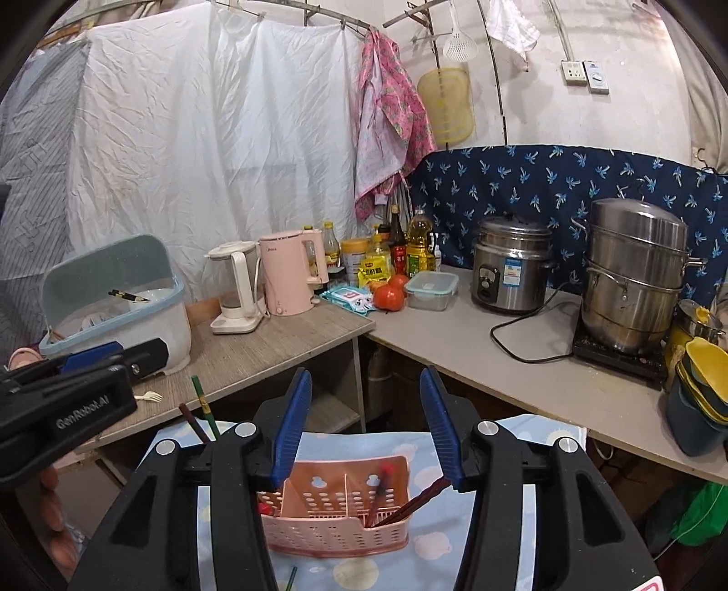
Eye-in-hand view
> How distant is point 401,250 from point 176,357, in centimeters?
About 81.8 centimeters
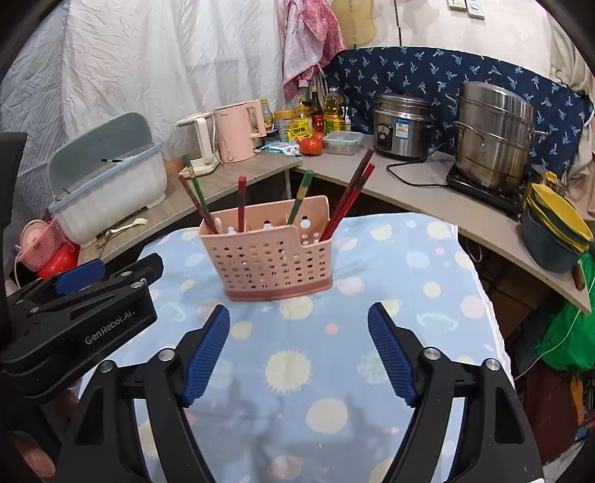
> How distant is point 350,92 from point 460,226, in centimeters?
About 103.7 centimeters
